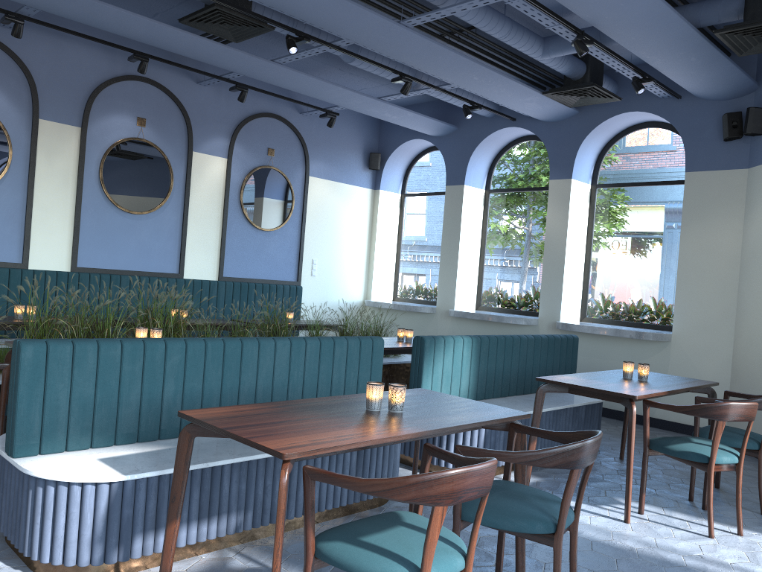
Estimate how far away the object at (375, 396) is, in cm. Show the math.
Edge pixels: (375, 381), (373, 411)
Physical span: about 13.1 cm
Apparent span = sqrt((375 - 373)^2 + (411 - 381)^2) = 30 px
Focal length: about 660 px
Distance = focal length * physical span / apparent span = 660 * 13.1 / 30 = 288.2 cm
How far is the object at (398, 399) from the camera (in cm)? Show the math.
Edge pixels: (397, 382), (396, 412)
Physical span: about 13.2 cm
Apparent span = sqrt((397 - 396)^2 + (412 - 382)^2) = 30 px
Distance = focal length * physical span / apparent span = 660 * 13.2 / 30 = 290.4 cm
